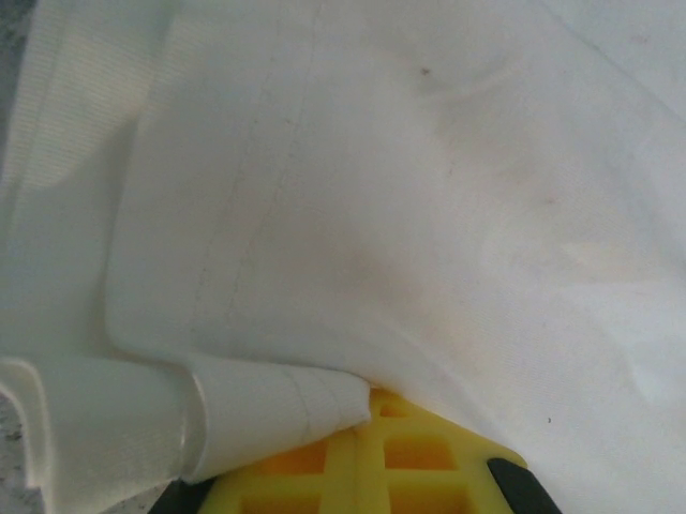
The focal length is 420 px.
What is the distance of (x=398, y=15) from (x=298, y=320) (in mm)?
63

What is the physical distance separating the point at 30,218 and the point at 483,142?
0.291 ft

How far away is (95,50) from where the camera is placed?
0.062 m

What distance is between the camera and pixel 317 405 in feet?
0.232

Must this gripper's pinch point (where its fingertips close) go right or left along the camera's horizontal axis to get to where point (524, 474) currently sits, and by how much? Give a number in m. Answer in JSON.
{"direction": "right", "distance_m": 0.024}

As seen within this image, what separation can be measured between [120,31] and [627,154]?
12.6 cm

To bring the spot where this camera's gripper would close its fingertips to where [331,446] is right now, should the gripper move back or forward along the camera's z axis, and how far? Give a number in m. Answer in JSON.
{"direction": "back", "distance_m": 0.025}

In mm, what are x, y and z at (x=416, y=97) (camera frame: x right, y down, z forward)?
(14, -33, 86)

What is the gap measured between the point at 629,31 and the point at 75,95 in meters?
0.128

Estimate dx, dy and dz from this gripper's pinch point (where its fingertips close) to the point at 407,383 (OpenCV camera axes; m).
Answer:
(0.012, -0.006, 0.003)

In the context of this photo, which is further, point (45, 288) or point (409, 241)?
point (409, 241)

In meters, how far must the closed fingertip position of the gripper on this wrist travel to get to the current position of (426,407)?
0.019

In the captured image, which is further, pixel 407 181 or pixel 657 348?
pixel 657 348

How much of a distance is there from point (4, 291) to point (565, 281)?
125 millimetres

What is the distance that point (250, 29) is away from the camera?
0.070m

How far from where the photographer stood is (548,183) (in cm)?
10.7

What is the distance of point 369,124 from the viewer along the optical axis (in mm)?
82

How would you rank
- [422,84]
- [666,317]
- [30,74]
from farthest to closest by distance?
[666,317] → [422,84] → [30,74]

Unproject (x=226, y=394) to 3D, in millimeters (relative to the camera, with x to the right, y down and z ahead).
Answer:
(-18, 20, 61)

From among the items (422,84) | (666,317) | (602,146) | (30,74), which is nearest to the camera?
(30,74)

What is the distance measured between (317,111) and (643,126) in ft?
0.323

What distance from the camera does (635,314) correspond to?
13.3 centimetres

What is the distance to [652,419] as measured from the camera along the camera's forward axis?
0.150 metres

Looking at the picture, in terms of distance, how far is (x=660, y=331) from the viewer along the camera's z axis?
0.141m

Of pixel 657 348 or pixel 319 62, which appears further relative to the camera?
pixel 657 348

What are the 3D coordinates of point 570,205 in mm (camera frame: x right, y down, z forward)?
(60, -14, 112)

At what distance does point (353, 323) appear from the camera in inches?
3.48
